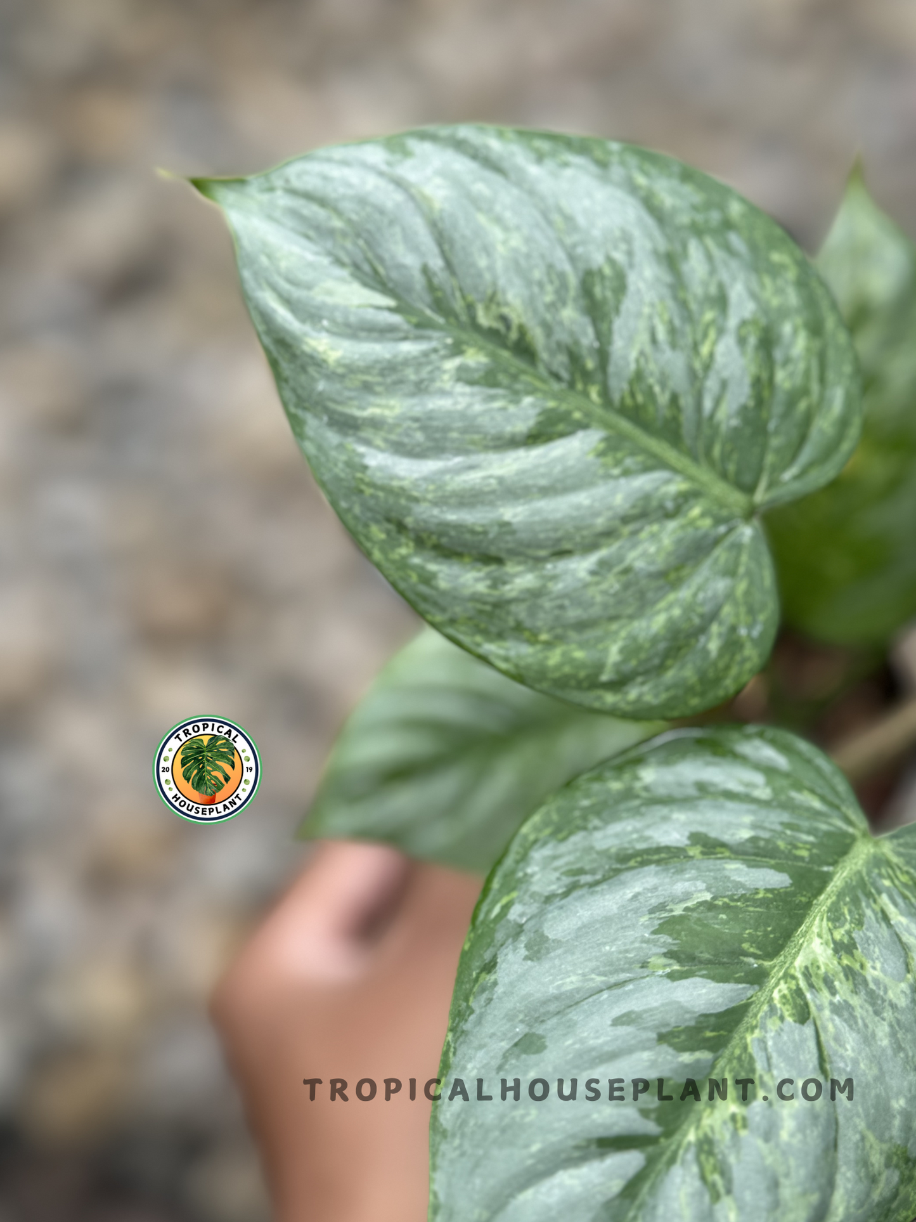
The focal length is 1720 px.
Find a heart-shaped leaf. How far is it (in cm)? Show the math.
Location: (553, 395)
Opposite edges: (295, 160), (773, 605)
Size in the image = √((773 − 295)² + (605 − 160)²) = 653 px
True size ≈ 12.4 cm
Depth = focal length × true size / size in the image = 1720 × 12.4 / 653 = 32.7 cm
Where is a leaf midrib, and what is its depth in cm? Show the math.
Location: (539, 375)
Opposite edges: (224, 207), (751, 511)
Size in the image = √((751 − 224)² + (511 − 207)²) = 608 px
True size ≈ 11.8 cm
Depth = focal length × true size / size in the image = 1720 × 11.8 / 608 = 33.4 cm
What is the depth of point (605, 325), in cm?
32.7
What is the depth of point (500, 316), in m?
0.319
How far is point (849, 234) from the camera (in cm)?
39.4
